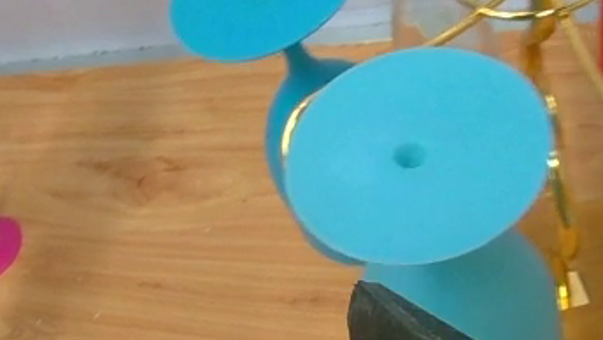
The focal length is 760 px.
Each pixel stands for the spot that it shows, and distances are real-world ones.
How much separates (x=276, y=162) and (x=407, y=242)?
16.1cm

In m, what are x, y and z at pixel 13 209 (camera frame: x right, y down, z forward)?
(-0.304, 0.041, 0.758)

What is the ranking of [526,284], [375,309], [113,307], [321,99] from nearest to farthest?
[375,309]
[321,99]
[526,284]
[113,307]

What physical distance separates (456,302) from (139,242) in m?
0.46

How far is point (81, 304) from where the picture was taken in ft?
2.18

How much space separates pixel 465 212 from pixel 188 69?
0.61 meters

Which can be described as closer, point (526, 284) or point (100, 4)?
point (526, 284)

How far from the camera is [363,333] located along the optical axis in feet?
0.47

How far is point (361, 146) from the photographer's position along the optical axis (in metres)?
0.23

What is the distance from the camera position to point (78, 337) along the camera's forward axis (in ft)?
2.12

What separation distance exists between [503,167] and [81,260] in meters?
0.55

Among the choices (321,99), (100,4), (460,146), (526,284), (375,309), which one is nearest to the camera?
(375,309)

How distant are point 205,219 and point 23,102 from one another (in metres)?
0.32

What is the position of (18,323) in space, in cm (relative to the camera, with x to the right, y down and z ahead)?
(-26.7, 14.5, 67.4)

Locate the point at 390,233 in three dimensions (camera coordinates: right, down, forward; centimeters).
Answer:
(2.3, 1.8, 21.7)

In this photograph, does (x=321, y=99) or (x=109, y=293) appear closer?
(x=321, y=99)

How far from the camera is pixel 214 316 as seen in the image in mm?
616

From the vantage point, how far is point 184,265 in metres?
0.65

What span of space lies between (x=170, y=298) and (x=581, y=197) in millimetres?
326

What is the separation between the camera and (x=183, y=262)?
2.152 ft

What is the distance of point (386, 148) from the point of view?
23.3 cm

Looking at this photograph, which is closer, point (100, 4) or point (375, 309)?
point (375, 309)

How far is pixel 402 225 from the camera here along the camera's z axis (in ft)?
0.71
